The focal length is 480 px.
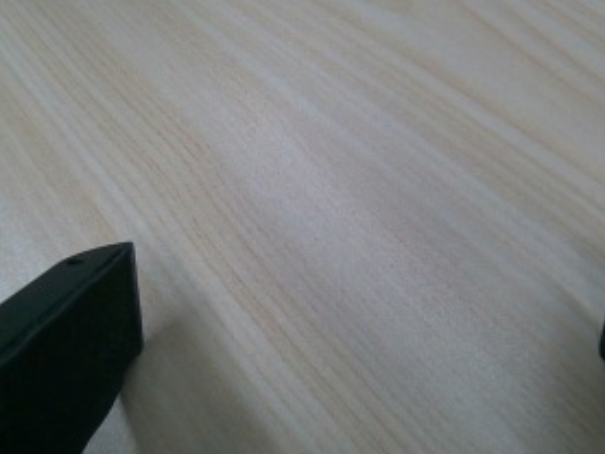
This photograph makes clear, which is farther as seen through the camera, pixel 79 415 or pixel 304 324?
pixel 304 324

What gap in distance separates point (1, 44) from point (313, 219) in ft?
0.354

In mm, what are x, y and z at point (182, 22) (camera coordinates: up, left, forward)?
(60, 35, 141)

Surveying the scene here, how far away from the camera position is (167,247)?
0.355ft

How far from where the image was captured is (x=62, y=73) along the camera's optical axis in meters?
0.134

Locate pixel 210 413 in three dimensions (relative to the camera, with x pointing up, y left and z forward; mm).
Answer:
(-36, 17, 92)

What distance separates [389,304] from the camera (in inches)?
3.93

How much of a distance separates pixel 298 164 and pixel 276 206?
0.041 ft

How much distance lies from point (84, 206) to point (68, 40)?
0.058 m

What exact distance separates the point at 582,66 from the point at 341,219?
0.273 ft

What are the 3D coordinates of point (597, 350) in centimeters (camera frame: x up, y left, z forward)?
(-2.5, -6.0, 9.4)

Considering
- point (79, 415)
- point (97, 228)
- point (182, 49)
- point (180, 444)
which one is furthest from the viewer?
point (182, 49)

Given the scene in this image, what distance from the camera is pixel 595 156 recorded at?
0.115 meters

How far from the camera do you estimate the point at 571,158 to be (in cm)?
11.5

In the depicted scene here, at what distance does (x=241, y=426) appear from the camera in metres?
0.090

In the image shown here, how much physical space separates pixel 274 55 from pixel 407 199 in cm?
5.8

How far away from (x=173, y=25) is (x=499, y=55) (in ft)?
0.310

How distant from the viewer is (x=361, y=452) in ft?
0.286

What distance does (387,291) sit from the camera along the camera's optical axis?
0.101 meters

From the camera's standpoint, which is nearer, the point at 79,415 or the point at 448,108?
the point at 79,415

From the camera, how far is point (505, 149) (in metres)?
0.117

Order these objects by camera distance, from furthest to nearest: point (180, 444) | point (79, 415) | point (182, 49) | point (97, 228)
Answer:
1. point (182, 49)
2. point (97, 228)
3. point (180, 444)
4. point (79, 415)

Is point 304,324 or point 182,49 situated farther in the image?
point 182,49
